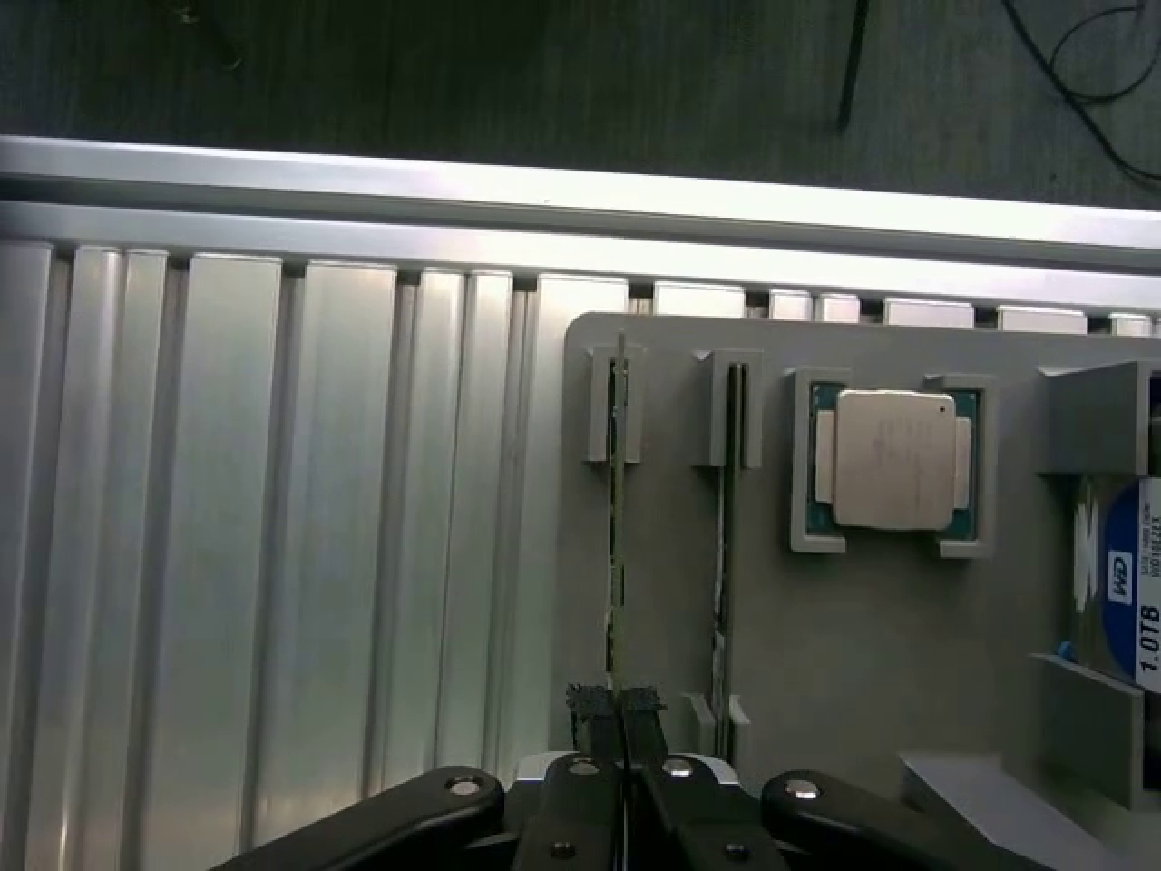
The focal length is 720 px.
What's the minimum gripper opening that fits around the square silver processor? ~46 mm.
